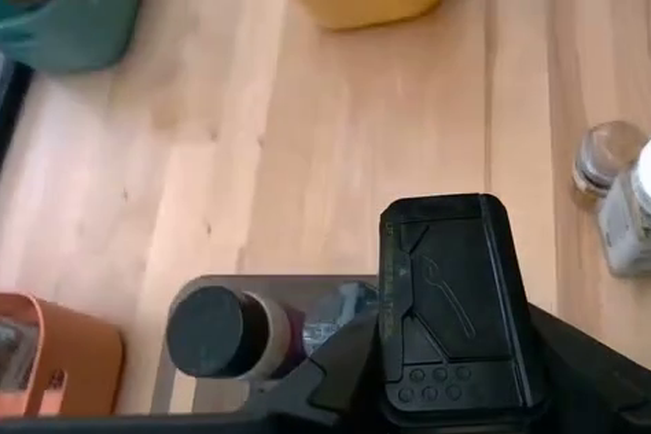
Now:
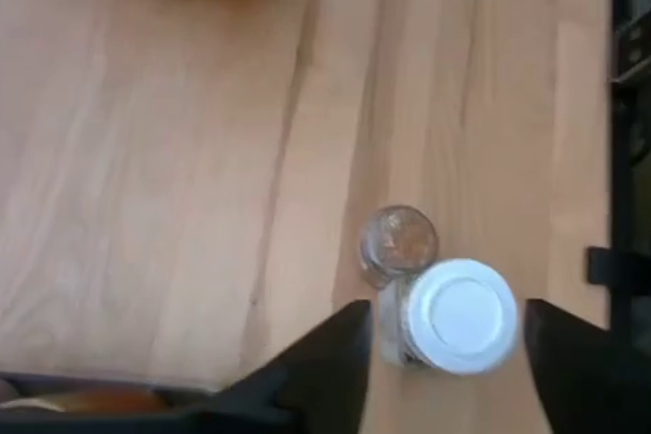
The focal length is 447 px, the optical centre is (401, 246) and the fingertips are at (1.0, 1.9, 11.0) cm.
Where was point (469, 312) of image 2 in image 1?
out of view
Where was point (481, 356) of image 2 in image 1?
out of view
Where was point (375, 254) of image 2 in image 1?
[592, 165]
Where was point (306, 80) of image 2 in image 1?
[498, 58]
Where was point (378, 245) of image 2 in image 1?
[593, 156]
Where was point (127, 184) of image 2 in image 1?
[377, 174]
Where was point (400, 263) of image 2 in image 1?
[617, 166]
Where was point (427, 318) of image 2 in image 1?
out of view
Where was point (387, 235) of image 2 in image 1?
[601, 145]
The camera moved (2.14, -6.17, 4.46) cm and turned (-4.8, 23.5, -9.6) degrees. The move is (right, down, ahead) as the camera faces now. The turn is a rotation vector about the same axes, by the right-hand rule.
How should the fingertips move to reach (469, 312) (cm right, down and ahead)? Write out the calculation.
Match in image 1: out of view, so can't triangulate
Depth by eye: about 17.6 cm
Right of the camera = (x - centre x) * depth / focal length = (469 - 401) * 17.6 / 447 = 2.7 cm
Down from the camera = (y - centre y) * depth / focal length = (312 - 246) * 17.6 / 447 = 2.6 cm
Offset = (right, down, depth) - fingertips = (2.7, 2.6, 17.6) - (1.0, 1.9, 11.0) = (1.7, 0.7, 6.6) cm
Between the fingers? no
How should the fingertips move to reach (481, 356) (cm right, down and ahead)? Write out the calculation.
Match in image 1: out of view, so can't triangulate
Depth by eye: about 17.3 cm
Right of the camera = (x - centre x) * depth / focal length = (481 - 401) * 17.3 / 447 = 3.1 cm
Down from the camera = (y - centre y) * depth / focal length = (356 - 246) * 17.3 / 447 = 4.3 cm
Offset = (right, down, depth) - fingertips = (3.1, 4.3, 17.3) - (1.0, 1.9, 11.0) = (2.1, 2.4, 6.3) cm
Between the fingers? no
